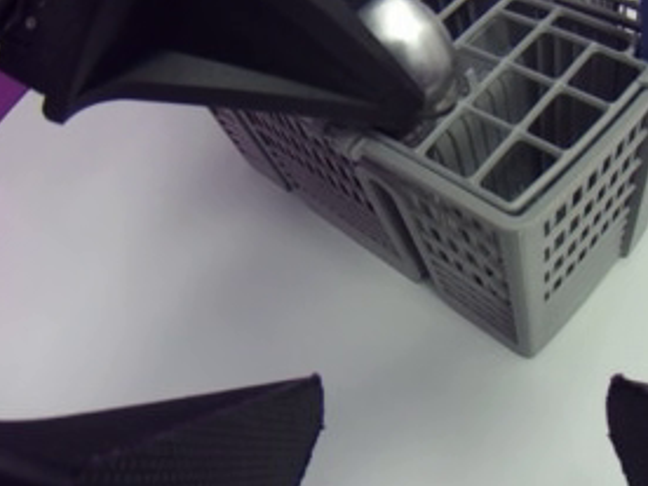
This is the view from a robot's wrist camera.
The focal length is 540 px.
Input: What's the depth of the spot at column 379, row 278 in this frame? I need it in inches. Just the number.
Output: 10.1
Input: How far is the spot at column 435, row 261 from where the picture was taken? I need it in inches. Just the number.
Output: 7.5
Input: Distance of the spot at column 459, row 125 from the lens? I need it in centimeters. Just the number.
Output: 13.4
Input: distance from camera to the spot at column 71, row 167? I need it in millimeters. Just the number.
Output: 418
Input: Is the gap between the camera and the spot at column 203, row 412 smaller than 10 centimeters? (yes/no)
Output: Yes.
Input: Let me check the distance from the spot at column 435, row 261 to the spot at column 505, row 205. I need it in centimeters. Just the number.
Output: 7.7
